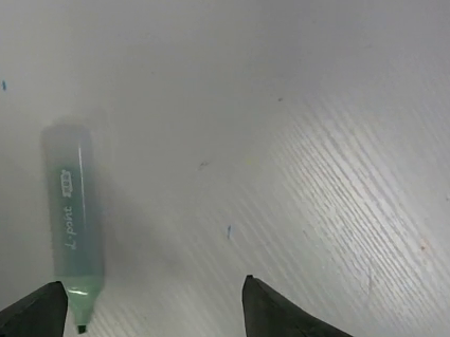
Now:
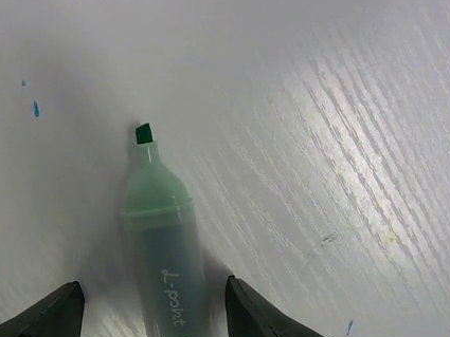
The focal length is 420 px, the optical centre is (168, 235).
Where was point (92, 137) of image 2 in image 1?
[37, 98]
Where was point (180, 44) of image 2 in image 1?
[90, 36]
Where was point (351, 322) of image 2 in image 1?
[228, 223]
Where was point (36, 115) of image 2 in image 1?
[1, 86]
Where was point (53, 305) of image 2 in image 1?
on the gripper
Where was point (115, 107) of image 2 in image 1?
[51, 78]
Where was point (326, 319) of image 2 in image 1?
[210, 221]
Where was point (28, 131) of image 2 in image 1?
out of view
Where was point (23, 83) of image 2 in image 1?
out of view
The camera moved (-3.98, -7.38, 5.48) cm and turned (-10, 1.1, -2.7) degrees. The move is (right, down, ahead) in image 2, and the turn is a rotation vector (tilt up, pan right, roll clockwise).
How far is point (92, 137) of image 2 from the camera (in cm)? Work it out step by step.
Match in image 1: (37, 98)
Lens distortion: small
Without the rotation = (37, 98) rotated by (10, -1.1, 2.7) degrees = (26, 3)
Parallax in y = 3 - 137 = -134 px
Pixels from centre = 3 - 235 = -232 px
Depth = (focal length · move down - pixels from centre · move ahead) / parallax = (420 · (-7.38) - (-232) · 5.48) / (-134) = (-3099.6 - (-1271.36)) / (-134) = -1828.24 / (-134) = 13.6 cm
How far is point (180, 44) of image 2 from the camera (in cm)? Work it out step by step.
Match in image 1: (90, 36)
Lens distortion: small
Without the rotation = (90, 36) rotated by (10, -1.1, 2.7) degrees = (85, -68)
Parallax in y = -68 - 44 = -112 px
Pixels from centre = -68 - 235 = -303 px
Depth = (focal length · move down - pixels from centre · move ahead) / parallax = (420 · (-7.38) - (-303) · 5.48) / (-112) = (-3099.6 - (-1660.44)) / (-112) = -1439.16 / (-112) = 12.8 cm
